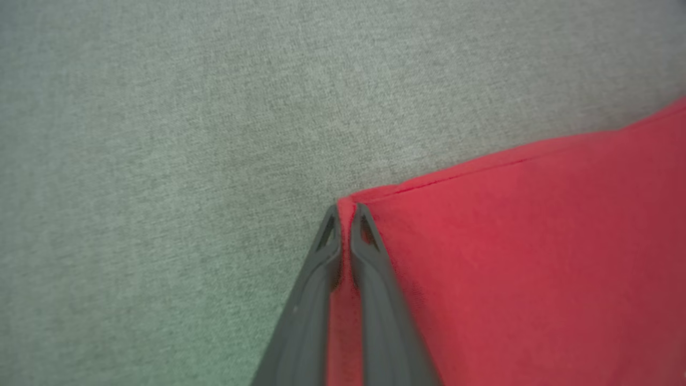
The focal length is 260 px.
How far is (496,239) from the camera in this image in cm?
10.2

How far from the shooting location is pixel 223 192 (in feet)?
0.326

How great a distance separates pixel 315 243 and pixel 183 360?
0.216 ft

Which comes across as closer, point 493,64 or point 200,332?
point 200,332

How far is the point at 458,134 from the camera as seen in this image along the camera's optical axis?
0.356 feet

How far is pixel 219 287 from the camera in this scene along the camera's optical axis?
0.309 feet

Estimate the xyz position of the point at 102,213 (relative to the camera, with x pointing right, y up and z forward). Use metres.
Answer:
(-0.093, -0.004, 0.096)

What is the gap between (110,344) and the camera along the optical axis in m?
0.090

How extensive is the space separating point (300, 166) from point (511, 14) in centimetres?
12.9

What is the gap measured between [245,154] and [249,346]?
0.237ft

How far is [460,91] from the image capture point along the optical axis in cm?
11.2

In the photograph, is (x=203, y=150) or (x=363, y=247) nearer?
(x=363, y=247)

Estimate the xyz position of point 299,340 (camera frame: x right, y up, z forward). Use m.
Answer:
(-0.010, -0.031, 0.058)

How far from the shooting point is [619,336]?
3.70 inches

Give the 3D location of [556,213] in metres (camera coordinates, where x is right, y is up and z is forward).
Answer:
(0.088, -0.004, 0.103)

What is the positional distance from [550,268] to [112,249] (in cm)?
17.0

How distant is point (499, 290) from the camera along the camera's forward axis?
98 millimetres

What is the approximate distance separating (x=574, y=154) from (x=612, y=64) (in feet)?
0.205

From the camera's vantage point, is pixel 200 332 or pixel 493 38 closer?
pixel 200 332

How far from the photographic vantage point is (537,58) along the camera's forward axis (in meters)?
0.118

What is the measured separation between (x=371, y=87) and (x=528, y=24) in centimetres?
8.9
